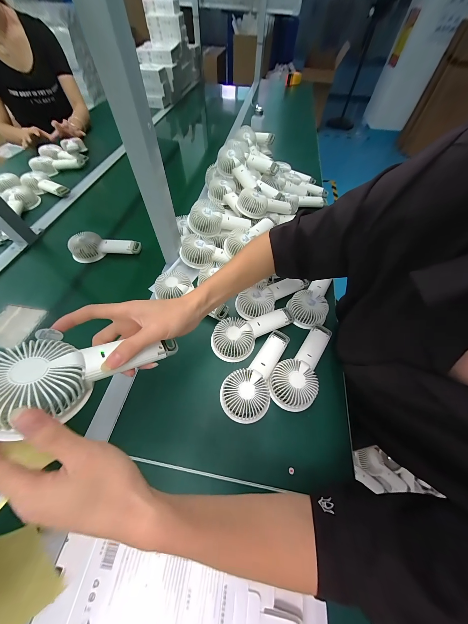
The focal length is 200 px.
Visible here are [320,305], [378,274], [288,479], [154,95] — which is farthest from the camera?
[154,95]

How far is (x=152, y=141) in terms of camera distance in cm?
33.1

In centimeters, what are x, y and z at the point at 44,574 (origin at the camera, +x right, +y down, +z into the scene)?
(-21.7, 30.0, 23.0)

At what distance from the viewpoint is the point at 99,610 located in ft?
0.733

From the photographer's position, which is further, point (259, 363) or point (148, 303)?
point (259, 363)

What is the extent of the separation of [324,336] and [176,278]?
1.130ft

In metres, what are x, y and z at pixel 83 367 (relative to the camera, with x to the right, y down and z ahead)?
(-0.155, 0.058, 0.208)

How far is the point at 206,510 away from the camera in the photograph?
0.199 metres

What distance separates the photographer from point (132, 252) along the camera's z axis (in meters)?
0.545

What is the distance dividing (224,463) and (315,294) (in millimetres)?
371

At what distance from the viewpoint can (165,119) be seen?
1093 mm

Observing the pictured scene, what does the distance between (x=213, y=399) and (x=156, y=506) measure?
0.227 meters

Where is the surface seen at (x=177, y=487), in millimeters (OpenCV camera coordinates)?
(-84, 261, 300)

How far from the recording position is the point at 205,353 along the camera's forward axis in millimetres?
440

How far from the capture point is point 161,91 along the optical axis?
42.62 inches

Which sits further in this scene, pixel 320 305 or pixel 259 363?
pixel 320 305

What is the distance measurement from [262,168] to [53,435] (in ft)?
2.552

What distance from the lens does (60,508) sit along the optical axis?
0.152 meters

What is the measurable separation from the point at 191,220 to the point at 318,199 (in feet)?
1.402

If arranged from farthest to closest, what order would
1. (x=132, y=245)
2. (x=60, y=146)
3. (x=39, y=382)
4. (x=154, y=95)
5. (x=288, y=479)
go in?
(x=154, y=95) → (x=60, y=146) → (x=132, y=245) → (x=288, y=479) → (x=39, y=382)

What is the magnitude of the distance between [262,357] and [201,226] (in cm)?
35.4

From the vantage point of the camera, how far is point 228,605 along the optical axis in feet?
0.752
